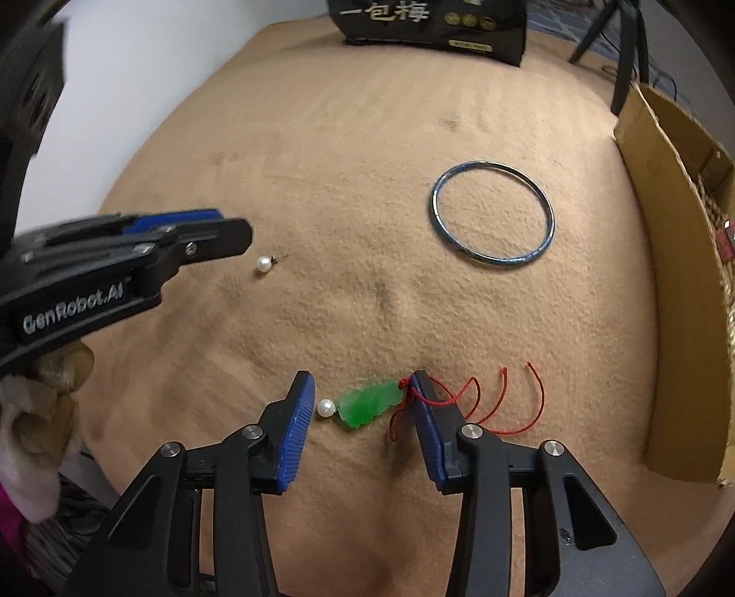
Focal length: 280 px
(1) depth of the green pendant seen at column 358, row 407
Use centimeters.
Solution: 11.9cm
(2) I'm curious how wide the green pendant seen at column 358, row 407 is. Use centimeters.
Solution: 1.4cm
